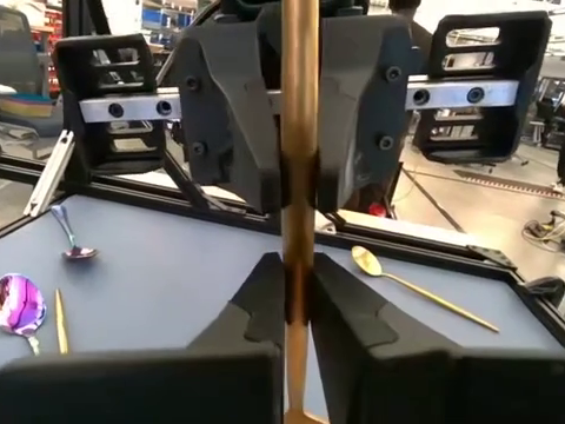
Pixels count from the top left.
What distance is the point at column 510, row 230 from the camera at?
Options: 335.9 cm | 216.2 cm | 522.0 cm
335.9 cm
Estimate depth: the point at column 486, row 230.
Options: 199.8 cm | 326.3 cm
326.3 cm
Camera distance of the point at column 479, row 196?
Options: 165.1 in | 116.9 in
165.1 in
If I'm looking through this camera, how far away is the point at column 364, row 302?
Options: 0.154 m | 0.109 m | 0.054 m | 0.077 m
0.077 m
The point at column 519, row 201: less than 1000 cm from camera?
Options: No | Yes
Yes
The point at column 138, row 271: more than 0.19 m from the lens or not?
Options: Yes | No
Yes
